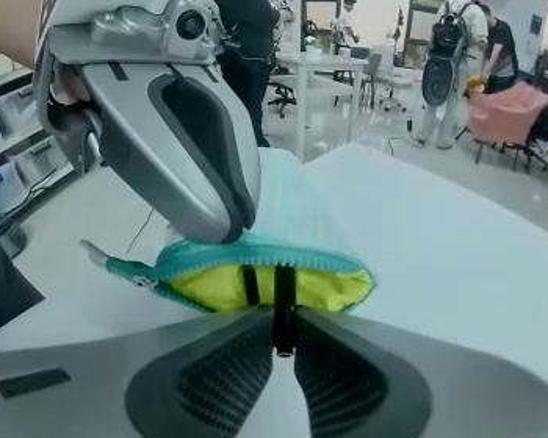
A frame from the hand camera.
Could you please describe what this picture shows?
Above a white table, one gripper is at the edge of an open teal pouch with a yellow lining while another holds a slim black object at its opening, with people and furniture in the room behind.

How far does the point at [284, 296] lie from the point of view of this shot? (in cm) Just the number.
12.4

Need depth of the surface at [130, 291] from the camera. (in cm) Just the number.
20.7

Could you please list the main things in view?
Grippers, zippered pouch, slim black object, tables, chairs, people

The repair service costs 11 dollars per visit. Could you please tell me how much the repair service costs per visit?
11 dollars

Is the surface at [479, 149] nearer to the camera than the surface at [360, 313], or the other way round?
surface at [360, 313]

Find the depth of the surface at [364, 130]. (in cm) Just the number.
234.8

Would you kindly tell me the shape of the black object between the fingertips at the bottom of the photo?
It is slim and straight, like a short stick.

